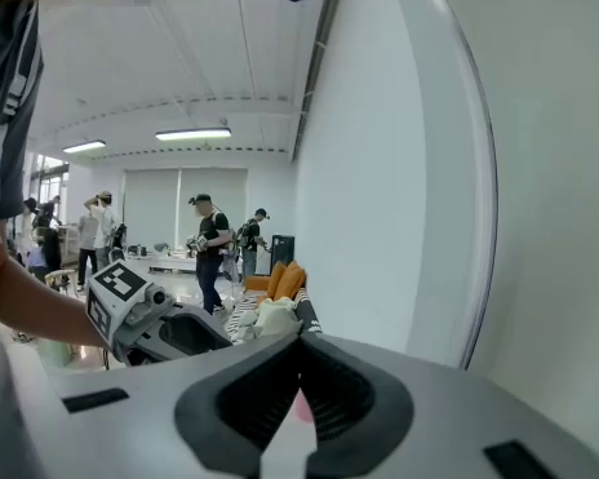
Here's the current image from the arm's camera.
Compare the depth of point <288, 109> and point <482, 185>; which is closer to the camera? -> Point <482, 185>.
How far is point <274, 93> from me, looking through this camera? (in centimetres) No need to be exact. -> 205 centimetres.
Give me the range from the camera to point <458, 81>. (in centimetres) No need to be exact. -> 28 centimetres.
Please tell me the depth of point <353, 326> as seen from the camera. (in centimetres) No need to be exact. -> 63 centimetres.
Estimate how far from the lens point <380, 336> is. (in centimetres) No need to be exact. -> 44 centimetres.
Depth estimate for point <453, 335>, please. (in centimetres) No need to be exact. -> 34 centimetres.
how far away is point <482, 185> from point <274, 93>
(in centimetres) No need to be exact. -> 253 centimetres.
